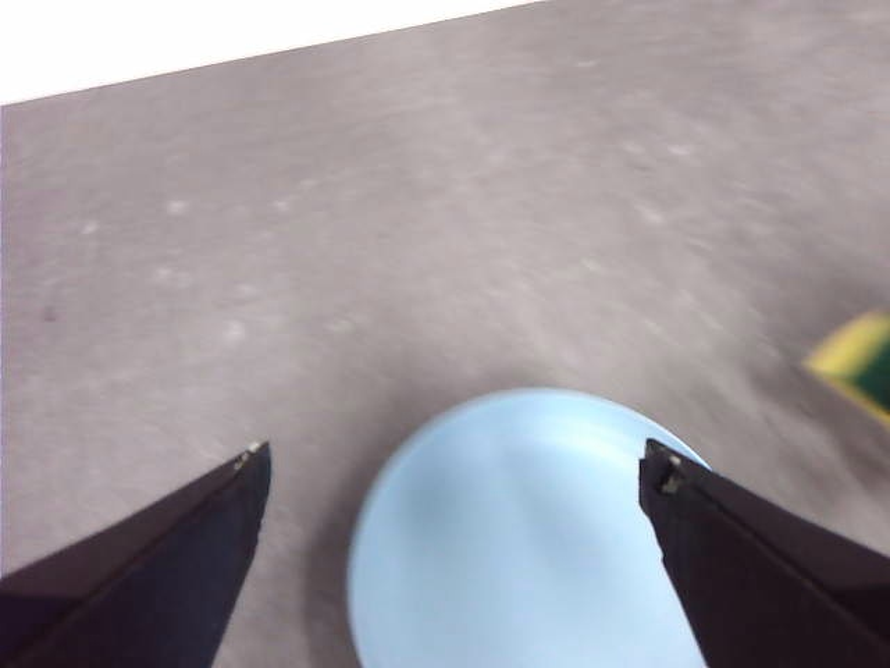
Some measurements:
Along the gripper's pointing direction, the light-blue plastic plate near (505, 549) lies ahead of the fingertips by 15.5 centimetres.
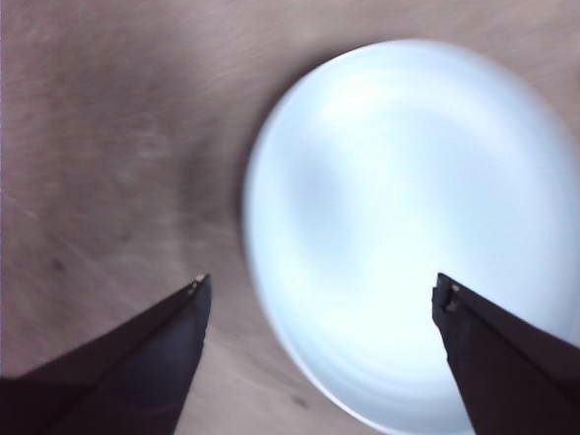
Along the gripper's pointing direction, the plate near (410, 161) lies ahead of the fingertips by 12.1 centimetres.
